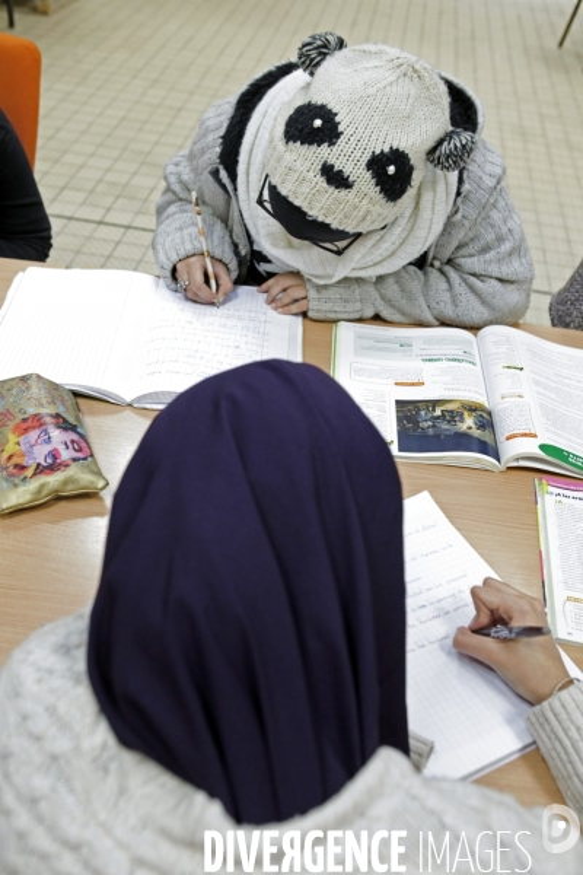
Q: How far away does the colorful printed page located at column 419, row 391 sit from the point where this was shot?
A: about 112.2 cm
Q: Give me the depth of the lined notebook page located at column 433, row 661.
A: about 88.0 cm
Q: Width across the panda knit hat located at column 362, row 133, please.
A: about 20.4 cm
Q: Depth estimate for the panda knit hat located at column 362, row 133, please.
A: about 99.3 cm
